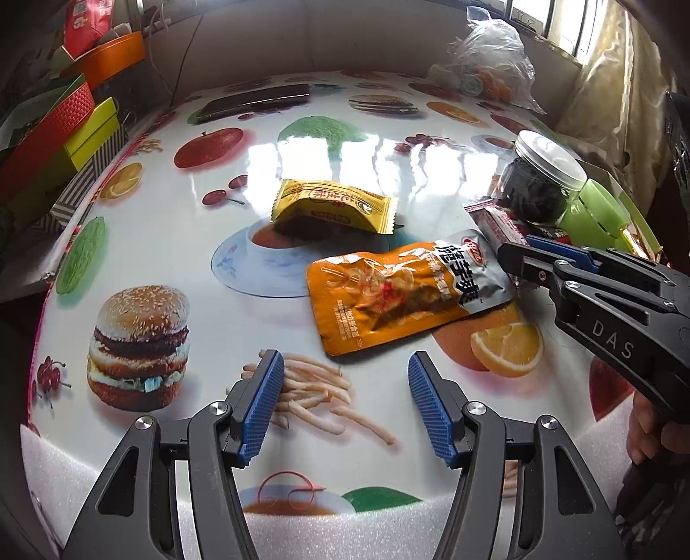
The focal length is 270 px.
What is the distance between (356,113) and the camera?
0.267 m

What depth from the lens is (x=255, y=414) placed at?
78 millimetres

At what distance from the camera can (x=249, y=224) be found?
0.556 ft

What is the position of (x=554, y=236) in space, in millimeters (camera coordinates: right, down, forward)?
(158, -39, 148)

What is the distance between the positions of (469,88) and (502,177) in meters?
0.338

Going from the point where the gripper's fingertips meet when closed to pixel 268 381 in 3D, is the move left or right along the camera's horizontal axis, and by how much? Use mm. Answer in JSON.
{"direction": "left", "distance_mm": 29}

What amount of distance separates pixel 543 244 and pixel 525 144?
0.276 ft

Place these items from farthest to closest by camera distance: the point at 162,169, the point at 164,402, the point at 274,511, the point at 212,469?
the point at 162,169
the point at 164,402
the point at 274,511
the point at 212,469

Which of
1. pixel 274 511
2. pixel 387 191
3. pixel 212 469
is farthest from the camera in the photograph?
pixel 387 191

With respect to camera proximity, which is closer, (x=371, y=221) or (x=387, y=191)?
(x=371, y=221)

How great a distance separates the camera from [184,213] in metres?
0.177

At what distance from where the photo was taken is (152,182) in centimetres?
20.3

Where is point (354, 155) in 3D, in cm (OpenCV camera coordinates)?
(1.0, -11.8, 21.3)

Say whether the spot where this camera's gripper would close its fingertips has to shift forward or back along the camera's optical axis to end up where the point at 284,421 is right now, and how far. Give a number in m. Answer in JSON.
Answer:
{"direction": "back", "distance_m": 0.020}

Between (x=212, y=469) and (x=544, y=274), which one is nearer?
(x=212, y=469)

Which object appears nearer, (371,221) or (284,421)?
(284,421)

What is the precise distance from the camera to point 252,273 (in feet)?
0.490

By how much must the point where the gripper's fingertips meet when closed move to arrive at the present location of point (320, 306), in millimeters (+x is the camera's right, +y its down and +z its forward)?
(-11, -26, 4)

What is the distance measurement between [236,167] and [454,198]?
0.188 meters

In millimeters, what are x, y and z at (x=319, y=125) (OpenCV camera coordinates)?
(-25, -176, 245)

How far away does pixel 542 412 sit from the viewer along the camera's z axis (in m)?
0.108

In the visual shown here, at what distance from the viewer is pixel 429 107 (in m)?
0.296

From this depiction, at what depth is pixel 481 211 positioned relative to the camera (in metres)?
0.152

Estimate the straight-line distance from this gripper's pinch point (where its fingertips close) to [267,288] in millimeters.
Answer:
56

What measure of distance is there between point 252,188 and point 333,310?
125 millimetres

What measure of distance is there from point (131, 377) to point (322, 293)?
0.416 ft

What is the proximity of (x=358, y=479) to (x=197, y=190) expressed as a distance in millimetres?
234
